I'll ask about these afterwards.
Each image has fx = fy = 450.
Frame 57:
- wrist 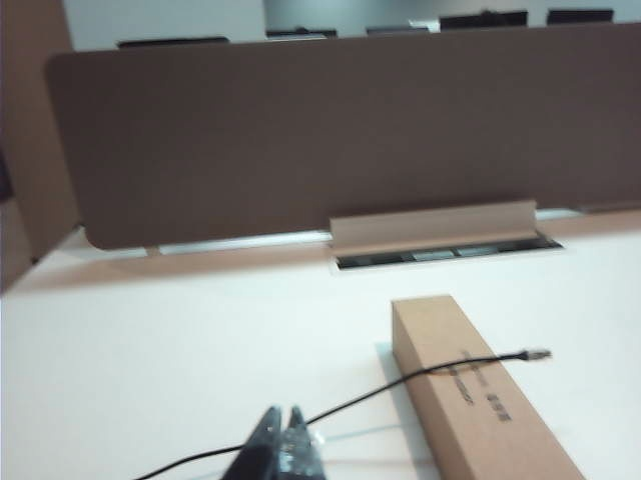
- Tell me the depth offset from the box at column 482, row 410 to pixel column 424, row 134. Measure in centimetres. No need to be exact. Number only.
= 44
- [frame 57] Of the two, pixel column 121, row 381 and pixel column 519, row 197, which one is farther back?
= pixel column 519, row 197
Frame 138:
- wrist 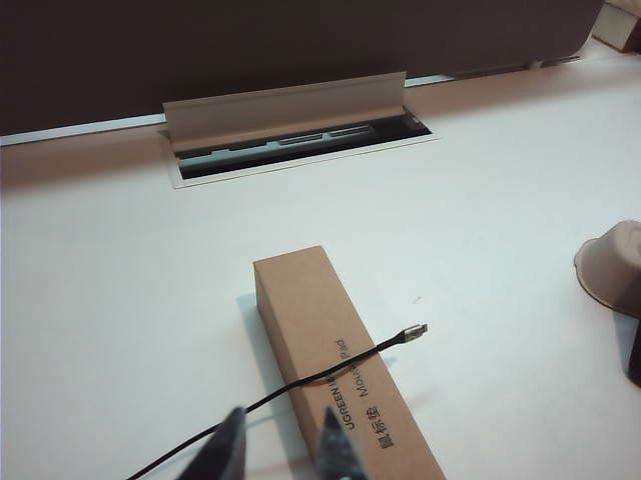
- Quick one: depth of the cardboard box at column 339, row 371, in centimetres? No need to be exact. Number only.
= 33
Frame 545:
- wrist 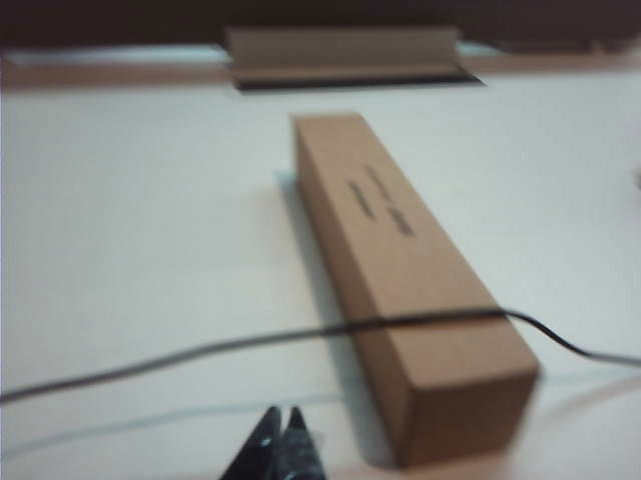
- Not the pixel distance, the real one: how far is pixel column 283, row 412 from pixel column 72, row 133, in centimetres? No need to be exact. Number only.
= 41
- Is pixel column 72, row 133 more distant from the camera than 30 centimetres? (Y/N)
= Y
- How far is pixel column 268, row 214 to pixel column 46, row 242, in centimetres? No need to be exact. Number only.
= 18
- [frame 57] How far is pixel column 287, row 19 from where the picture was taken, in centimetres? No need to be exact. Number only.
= 320
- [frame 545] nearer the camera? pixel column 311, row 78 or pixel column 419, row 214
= pixel column 419, row 214
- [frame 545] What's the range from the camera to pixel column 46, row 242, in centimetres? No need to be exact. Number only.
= 36
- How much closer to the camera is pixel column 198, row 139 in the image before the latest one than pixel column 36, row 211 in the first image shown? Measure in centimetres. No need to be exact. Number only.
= 207
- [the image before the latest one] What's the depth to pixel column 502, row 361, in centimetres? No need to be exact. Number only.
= 42
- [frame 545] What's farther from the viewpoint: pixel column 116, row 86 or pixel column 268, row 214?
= pixel column 116, row 86
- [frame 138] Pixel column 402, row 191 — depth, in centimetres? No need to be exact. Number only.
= 59
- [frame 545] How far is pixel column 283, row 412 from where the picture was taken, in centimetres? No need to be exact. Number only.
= 26
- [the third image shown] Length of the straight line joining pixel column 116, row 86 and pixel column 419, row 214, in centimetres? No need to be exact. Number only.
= 50
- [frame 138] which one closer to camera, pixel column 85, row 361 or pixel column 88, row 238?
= pixel column 85, row 361
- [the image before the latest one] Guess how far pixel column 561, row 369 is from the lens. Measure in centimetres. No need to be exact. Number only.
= 42
